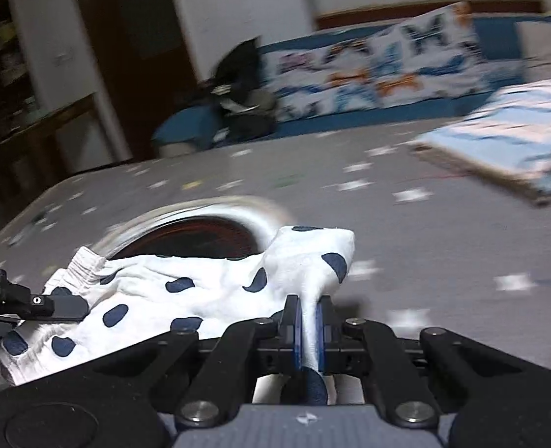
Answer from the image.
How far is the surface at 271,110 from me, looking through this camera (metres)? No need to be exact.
1.67

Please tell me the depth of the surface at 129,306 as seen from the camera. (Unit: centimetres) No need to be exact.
22

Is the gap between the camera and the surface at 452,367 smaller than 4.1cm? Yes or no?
No

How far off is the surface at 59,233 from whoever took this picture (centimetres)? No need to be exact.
55

